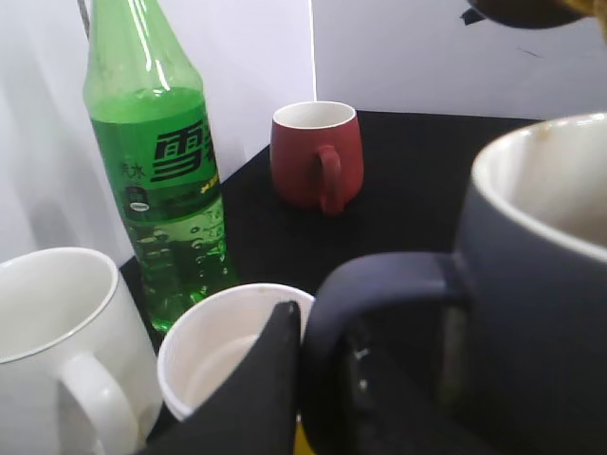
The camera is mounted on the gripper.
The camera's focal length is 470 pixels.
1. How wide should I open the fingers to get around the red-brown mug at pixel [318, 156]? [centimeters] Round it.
9 cm
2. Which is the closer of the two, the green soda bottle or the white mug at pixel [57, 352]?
The white mug
